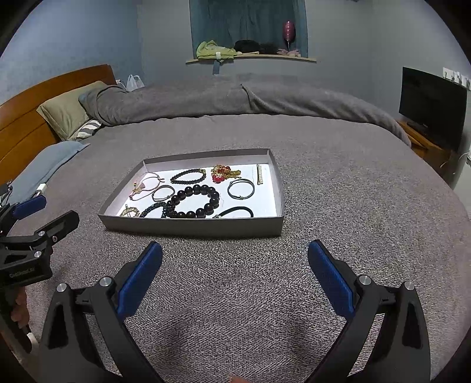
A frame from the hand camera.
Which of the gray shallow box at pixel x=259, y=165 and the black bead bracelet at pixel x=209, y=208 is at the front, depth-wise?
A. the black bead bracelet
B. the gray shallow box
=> A. the black bead bracelet
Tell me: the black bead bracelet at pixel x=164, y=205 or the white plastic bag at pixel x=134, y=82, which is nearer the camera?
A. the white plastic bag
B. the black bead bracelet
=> B. the black bead bracelet
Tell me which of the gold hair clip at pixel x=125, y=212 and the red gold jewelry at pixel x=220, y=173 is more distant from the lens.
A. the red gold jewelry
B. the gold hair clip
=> A. the red gold jewelry
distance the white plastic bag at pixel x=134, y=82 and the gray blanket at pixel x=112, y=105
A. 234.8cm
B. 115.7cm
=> B. 115.7cm
